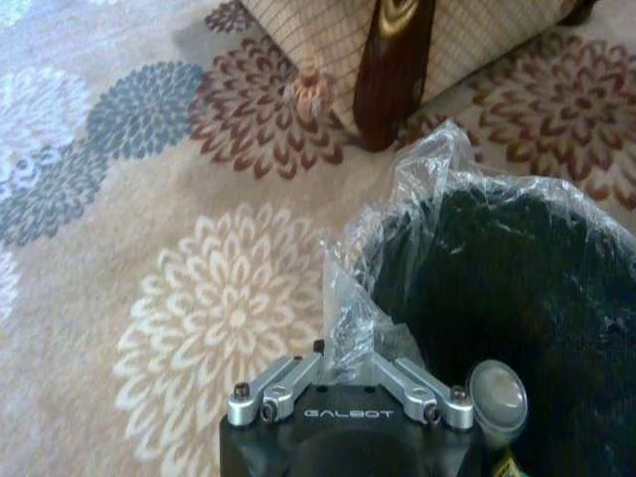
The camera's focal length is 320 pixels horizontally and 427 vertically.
Range to the spot at pixel (44, 199)? Measure in centimetres. No need to be exact. Spell it out.
Eighty-one centimetres
Range to the spot at pixel (221, 243)? Measure in centimetres. No need to be exact. Spell it out.
Seventy centimetres
How far is the spot at pixel (161, 40) away from the spot at pixel (44, 199)? Measure in centimetres. No need to be exact. Spell it out.
Sixty centimetres
What distance is the spot at pixel (194, 28) from the camera at? Measure in centimetres. No need to be exact. Spell it out.
One hundred nineteen centimetres
closer one? the spot at pixel (21, 209) / the spot at pixel (161, 40)
The spot at pixel (21, 209)
Not the pixel distance, the real one: how far is the spot at pixel (194, 28) from the spot at pixel (221, 243)? Measure in centimetres. No need to be exact. Spell it out.
Eighty-one centimetres
What's the distance to the spot at pixel (478, 80) from the camera position? Measure in centimetres. No need to be exact. Spell it out.
Ninety-two centimetres
